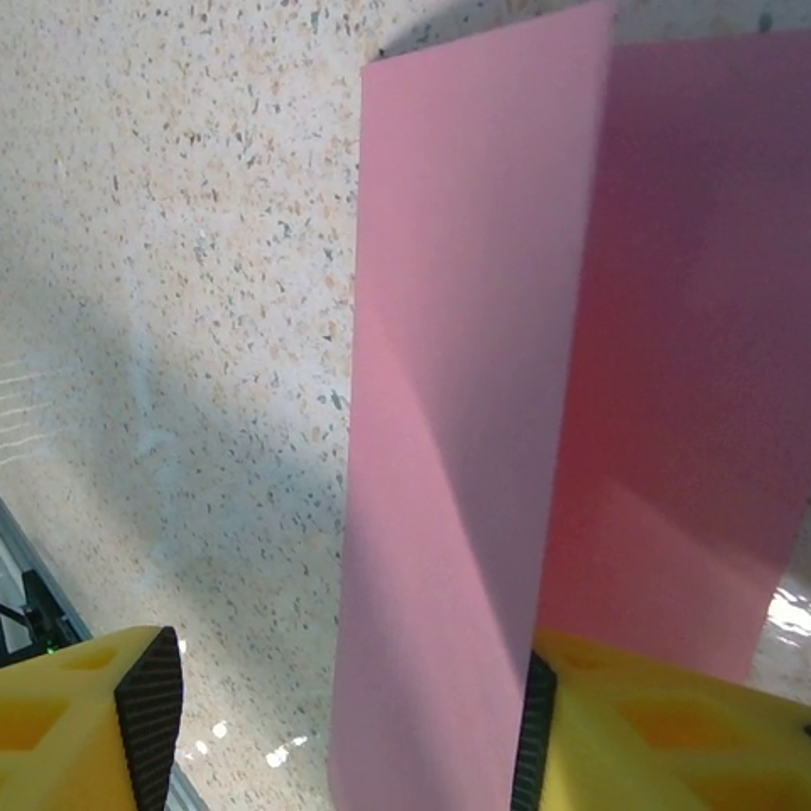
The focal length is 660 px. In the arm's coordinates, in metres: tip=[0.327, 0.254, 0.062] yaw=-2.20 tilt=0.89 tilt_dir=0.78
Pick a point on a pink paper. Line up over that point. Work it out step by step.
Pink paper: pixel (718, 342)
Where the gripper would land: (550, 536)
Gap right in the image ≈ 0.023 m
Gap up in the image ≈ 0.041 m
Image right, in the arm's axes = (cos(yaw), sin(yaw)) = (cos(-2.20), sin(-2.20)) = (-0.589, -0.808)
Image up, in the arm's axes = (-sin(yaw), cos(yaw)) = (0.808, -0.589)
Move = gap right * image right + gap up * image up = 0.023 * (-0.589, -0.808) + 0.041 * (0.808, -0.589) = (0.020, -0.043) m
Target = tip + move = (0.327, 0.254) + (0.020, -0.043) = (0.347, 0.211) m
Length of the move = sqrt(0.020^2 + (-0.043)^2) = 0.047 m
Lined up to begin with (within 0.02 m)? 0.047 >= 0.02, so no
